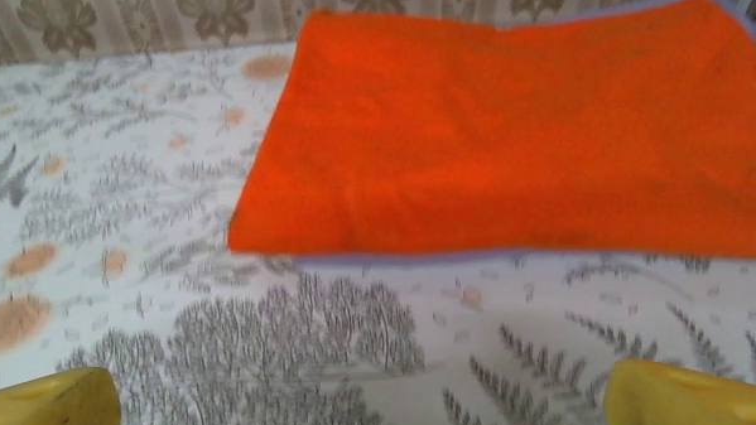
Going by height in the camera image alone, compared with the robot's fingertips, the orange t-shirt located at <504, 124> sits higher.
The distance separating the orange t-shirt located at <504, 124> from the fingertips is 6.9 in.
